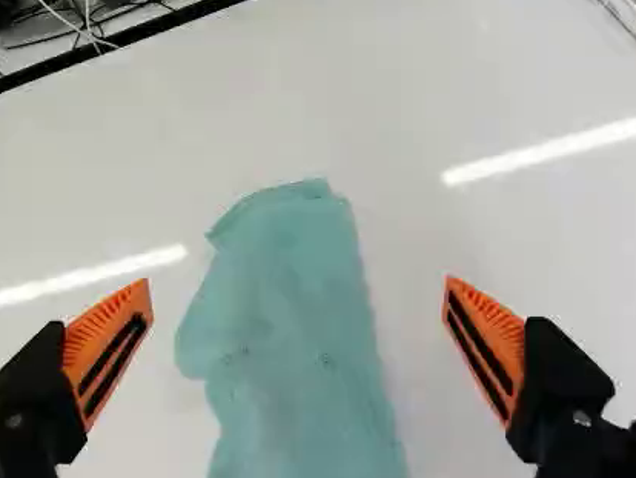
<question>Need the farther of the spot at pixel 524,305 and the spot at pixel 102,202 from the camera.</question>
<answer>spot at pixel 102,202</answer>
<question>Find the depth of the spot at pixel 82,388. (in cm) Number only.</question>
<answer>12.3</answer>
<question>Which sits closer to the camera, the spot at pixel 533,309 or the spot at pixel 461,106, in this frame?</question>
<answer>spot at pixel 533,309</answer>
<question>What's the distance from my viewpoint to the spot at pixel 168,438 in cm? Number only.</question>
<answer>31.4</answer>
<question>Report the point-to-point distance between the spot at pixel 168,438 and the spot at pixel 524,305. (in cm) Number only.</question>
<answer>31.1</answer>
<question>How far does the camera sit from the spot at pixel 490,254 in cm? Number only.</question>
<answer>32.4</answer>
